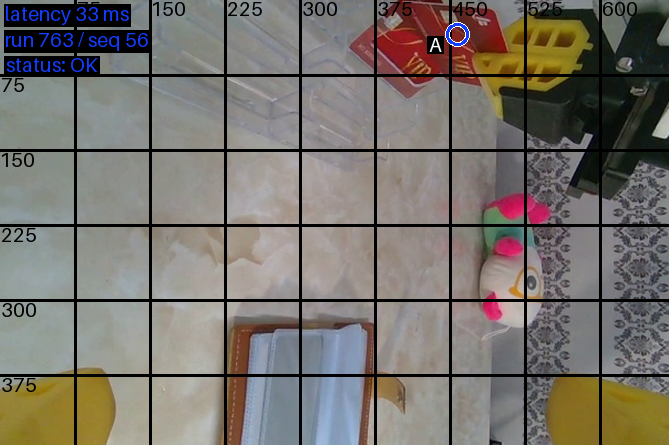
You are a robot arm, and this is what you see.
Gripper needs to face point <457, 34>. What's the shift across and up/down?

7.2 cm right and 6.6 cm up

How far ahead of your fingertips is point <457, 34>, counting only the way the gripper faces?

20.0 cm

